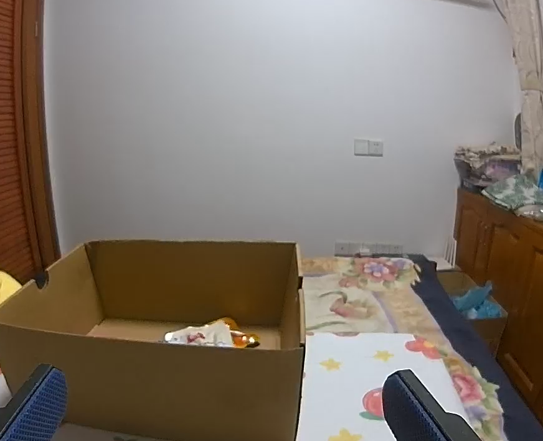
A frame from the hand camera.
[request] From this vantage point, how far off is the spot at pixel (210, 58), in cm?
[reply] I'd estimate 203 cm.
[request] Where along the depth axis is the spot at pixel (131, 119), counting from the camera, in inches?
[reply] Maybe 83 in.
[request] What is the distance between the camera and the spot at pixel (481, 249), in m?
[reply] The depth is 1.86 m.
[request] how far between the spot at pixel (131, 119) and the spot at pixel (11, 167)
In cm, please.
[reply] They're about 108 cm apart.
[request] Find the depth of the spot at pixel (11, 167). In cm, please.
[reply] I'd say 112 cm.
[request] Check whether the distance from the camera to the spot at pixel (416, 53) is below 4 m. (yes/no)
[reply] yes
